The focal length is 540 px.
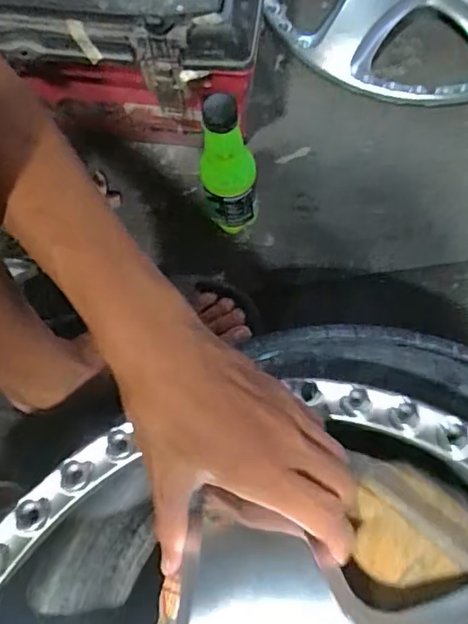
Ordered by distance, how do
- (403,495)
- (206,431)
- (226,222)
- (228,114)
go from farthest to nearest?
(226,222) → (228,114) → (403,495) → (206,431)

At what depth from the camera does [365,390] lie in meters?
0.372

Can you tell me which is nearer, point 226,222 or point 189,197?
point 226,222

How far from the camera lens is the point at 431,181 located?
2.064 ft

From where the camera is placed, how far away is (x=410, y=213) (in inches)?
24.42

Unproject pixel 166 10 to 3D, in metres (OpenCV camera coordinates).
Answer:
(-0.061, -0.269, 0.465)

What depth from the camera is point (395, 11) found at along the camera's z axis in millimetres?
628

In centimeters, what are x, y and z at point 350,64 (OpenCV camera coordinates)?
(14.4, -30.6, 63.5)

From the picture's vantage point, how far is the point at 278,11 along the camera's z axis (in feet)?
2.277

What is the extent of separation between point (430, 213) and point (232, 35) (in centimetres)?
30.9

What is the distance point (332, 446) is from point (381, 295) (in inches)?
12.60

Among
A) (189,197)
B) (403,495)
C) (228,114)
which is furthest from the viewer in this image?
(189,197)

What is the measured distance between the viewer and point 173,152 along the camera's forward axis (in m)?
0.663

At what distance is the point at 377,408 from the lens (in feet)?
1.212

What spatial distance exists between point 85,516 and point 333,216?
0.416 m

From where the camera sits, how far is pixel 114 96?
1.869 feet

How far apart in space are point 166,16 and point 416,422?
1.304ft

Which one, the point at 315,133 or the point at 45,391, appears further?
the point at 315,133

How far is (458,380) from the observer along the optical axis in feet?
1.333

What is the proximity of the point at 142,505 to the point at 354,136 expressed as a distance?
1.589 feet

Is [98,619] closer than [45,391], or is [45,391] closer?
[98,619]

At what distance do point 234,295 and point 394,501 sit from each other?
11.19 inches

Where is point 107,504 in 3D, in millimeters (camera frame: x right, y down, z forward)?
(-88, 135, 399)
